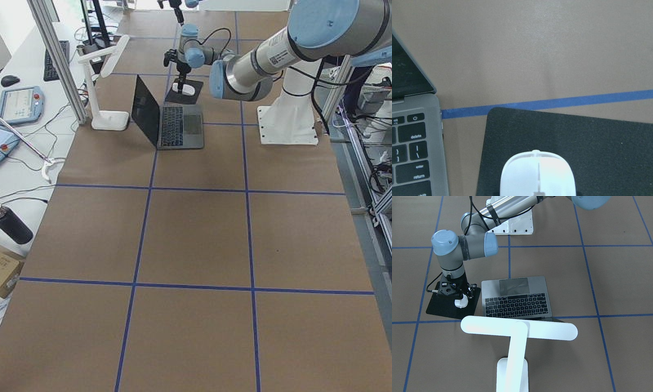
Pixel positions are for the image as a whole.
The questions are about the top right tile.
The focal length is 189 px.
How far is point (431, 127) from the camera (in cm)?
18.9
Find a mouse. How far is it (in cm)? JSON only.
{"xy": [536, 173], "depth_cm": 13.9}
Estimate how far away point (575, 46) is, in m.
0.220
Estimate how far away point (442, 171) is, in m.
0.183
